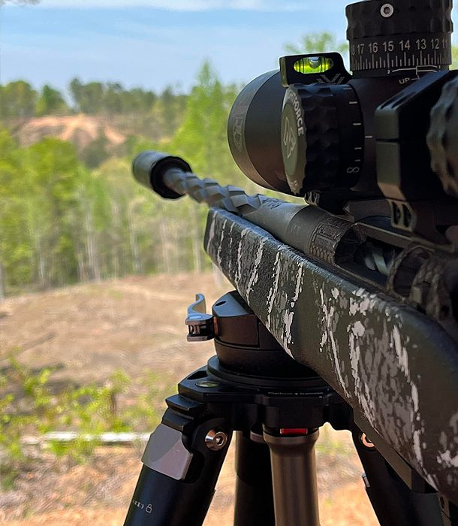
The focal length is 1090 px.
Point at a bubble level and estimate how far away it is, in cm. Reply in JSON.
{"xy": [313, 64], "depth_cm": 41.6}
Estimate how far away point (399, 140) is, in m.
0.337
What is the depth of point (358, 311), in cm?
36.8
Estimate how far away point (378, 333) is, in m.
0.356
